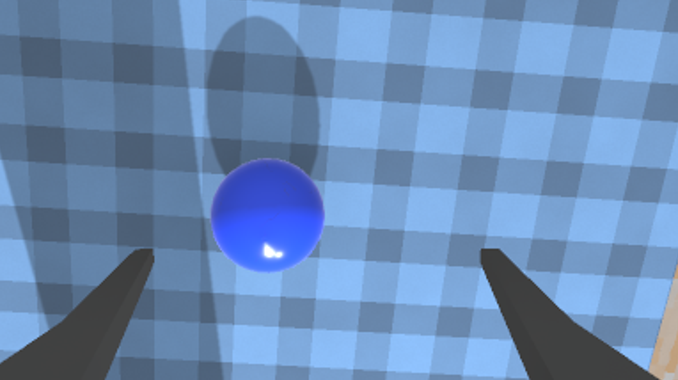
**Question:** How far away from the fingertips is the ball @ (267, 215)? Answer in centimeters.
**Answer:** About 2.7 cm

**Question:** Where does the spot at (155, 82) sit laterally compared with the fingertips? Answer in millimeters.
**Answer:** Left: 58 mm

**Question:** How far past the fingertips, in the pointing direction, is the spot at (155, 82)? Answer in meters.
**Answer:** About 0.061 m

